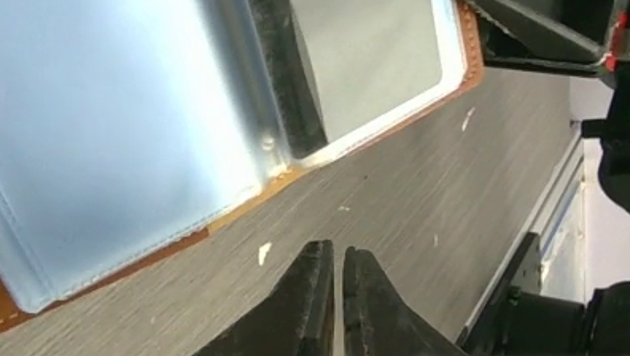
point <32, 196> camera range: 0.14 metres
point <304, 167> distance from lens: 0.18 metres
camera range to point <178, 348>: 0.25 metres
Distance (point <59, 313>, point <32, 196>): 0.08 metres
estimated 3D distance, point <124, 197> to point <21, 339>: 0.08 metres
